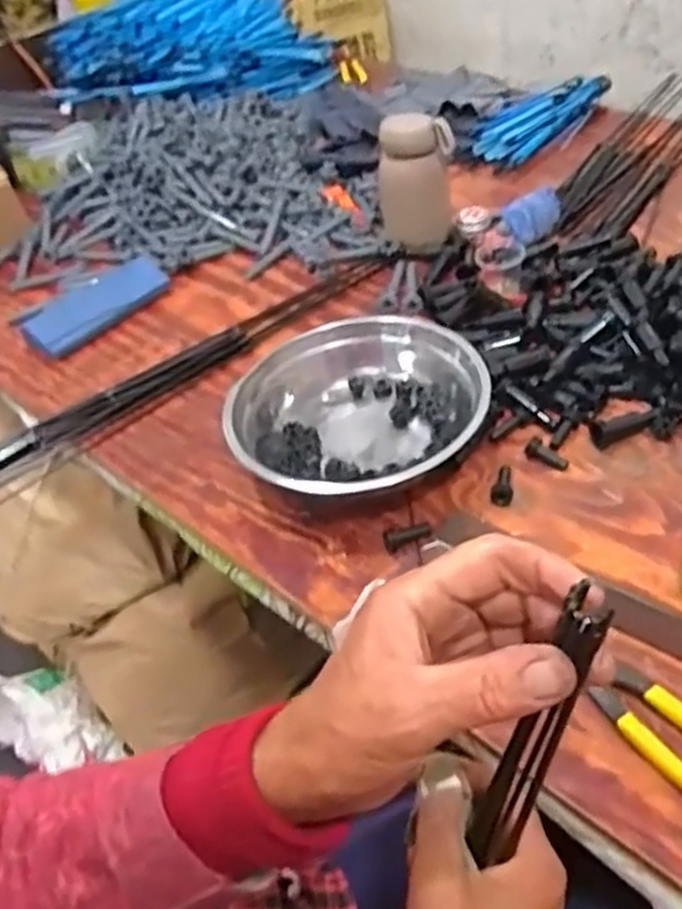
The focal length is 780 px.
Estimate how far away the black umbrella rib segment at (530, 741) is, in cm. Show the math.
Edge pixels: (590, 584), (473, 859)
Real size ≈ 11.8 cm
Apparent size = sqrt((590 - 473)^2 + (859 - 584)^2) = 299 px
Depth = focal length * real size / apparent size = 780 * 11.8 / 299 = 30.8 cm
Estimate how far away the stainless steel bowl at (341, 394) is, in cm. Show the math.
Edge pixels: (229, 450), (487, 364)
Real size ≈ 23.7 cm
Apparent size = sqrt((487 - 229)^2 + (450 - 364)^2) = 272 px
Depth = focal length * real size / apparent size = 780 * 23.7 / 272 = 68.0 cm
